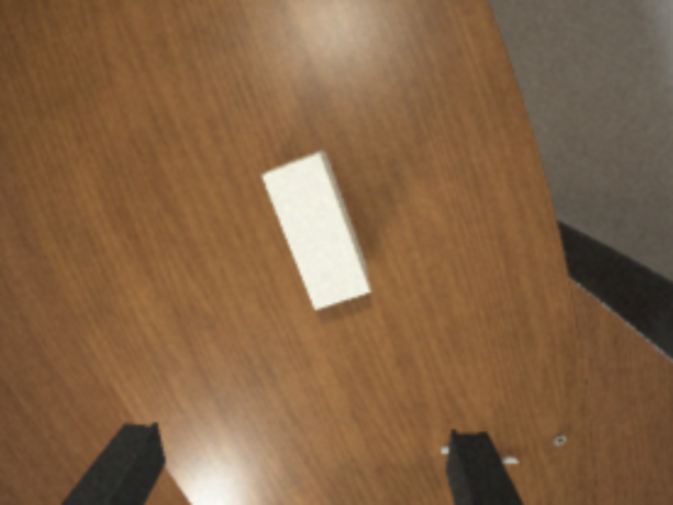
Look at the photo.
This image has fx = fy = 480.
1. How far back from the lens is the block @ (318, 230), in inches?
14.3 inches
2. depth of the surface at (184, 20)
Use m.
0.389 meters
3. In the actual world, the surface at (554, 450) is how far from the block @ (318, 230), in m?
0.397 meters
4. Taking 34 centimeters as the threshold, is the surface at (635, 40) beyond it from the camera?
Yep
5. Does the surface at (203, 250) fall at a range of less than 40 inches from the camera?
Yep
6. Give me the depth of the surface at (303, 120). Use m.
0.412 meters
